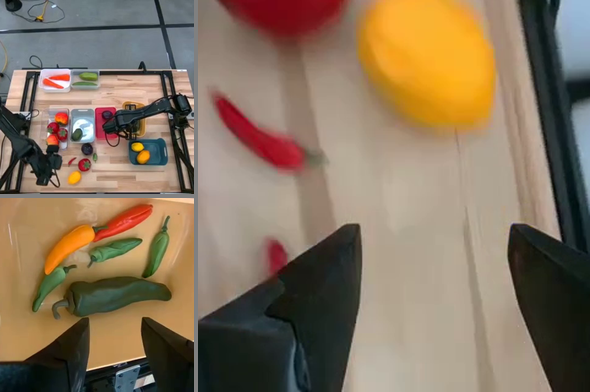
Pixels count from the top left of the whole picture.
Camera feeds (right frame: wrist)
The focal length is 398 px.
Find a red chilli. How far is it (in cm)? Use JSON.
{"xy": [262, 135], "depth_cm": 19.1}
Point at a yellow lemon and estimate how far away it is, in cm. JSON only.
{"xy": [426, 54], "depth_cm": 16.9}
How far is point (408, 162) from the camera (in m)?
0.21
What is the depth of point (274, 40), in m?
0.20
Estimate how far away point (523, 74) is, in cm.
23.3
